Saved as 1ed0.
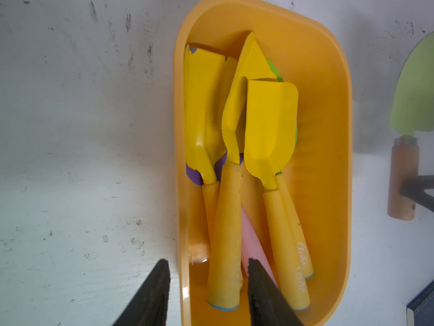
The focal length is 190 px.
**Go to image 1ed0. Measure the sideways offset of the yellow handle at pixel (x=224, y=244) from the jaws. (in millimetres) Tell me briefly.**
Roughly 9 millimeters to the right.

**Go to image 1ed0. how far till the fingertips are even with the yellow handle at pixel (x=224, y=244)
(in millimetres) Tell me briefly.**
42 millimeters along the approach axis.

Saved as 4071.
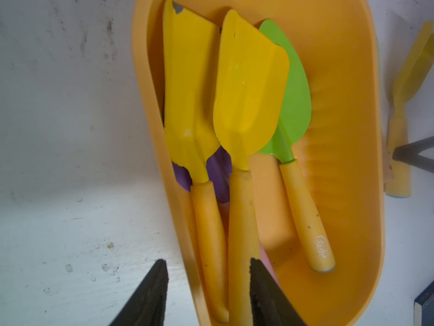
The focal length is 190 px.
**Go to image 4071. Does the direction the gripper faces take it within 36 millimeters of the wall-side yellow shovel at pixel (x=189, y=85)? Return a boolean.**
false

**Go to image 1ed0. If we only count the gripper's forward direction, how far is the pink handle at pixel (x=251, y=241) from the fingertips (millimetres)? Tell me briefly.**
62 millimeters in the pointing direction.

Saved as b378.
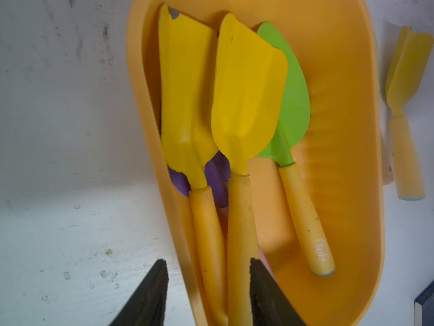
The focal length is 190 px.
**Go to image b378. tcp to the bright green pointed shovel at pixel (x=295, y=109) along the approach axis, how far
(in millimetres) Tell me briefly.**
109 millimeters or so.

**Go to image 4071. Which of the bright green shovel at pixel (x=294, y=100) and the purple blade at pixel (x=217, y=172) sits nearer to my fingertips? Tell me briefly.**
Pretty sure it's the purple blade.

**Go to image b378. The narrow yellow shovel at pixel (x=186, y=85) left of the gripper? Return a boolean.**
true

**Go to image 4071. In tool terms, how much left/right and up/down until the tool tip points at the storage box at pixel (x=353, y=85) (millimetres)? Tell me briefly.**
You'd go 110 millimeters to the right and 73 millimeters up.

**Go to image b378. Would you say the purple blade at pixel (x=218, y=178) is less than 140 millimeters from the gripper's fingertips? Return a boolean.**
true

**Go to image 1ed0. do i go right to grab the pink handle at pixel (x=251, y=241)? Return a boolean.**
true

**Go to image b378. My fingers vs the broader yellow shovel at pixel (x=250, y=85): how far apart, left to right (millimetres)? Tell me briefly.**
Roughly 27 millimeters to the right.

